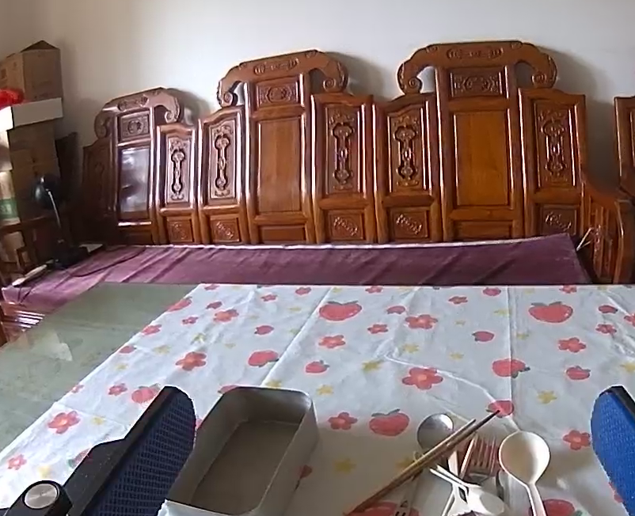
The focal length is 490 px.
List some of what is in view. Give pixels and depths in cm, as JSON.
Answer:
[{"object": "table", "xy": [24, 382], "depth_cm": 77.8}, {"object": "empty metal tin", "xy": [245, 467], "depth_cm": 53.4}, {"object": "carved wooden bench", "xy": [363, 191], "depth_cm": 161.9}]

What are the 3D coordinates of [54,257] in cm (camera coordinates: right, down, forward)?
(-115.2, -0.2, 190.3)

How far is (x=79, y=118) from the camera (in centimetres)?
212.6

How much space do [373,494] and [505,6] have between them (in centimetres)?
149.7

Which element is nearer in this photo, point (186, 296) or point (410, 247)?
point (186, 296)

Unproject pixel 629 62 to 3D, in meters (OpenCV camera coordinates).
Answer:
(0.989, -0.649, 1.258)

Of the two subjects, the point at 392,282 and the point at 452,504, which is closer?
the point at 452,504

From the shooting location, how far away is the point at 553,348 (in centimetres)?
66.5

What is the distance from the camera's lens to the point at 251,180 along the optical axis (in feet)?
5.83

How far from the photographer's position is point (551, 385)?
0.58 metres

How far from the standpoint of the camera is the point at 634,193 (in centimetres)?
104.1

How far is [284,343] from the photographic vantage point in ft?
2.67

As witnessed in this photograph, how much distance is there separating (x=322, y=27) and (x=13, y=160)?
1436 mm

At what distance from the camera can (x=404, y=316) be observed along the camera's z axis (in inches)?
33.15

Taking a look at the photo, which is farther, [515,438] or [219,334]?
[219,334]

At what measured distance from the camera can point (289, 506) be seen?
46.8 centimetres

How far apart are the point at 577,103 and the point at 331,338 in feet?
3.70

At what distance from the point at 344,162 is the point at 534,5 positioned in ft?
2.76
